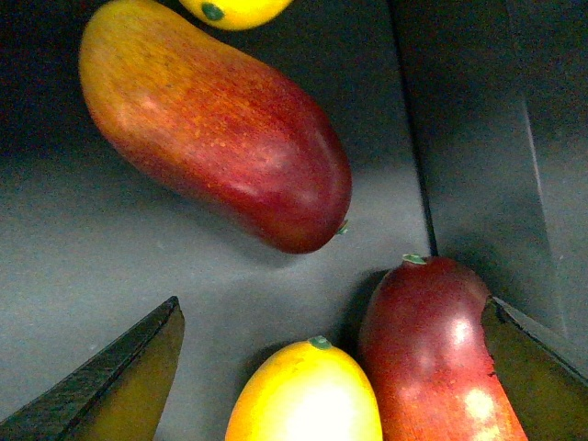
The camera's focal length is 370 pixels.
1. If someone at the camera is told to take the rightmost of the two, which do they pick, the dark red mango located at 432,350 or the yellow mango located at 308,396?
The dark red mango.
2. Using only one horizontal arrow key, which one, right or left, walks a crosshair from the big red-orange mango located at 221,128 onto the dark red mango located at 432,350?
Right.
